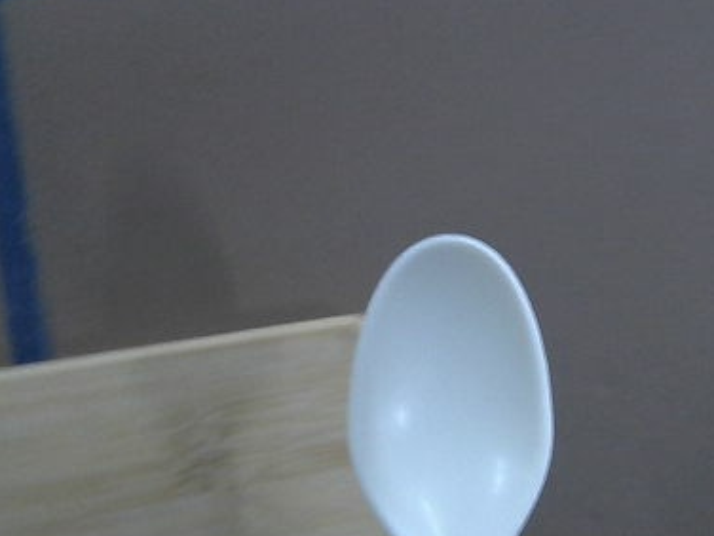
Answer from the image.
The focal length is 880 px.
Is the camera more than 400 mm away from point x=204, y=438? no
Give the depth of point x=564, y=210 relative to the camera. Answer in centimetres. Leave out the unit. 24.3
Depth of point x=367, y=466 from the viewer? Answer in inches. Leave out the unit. 6.0
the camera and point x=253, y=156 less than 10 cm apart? no
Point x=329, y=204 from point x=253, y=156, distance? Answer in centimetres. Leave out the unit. 2.4
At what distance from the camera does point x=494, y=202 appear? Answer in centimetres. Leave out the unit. 24.2
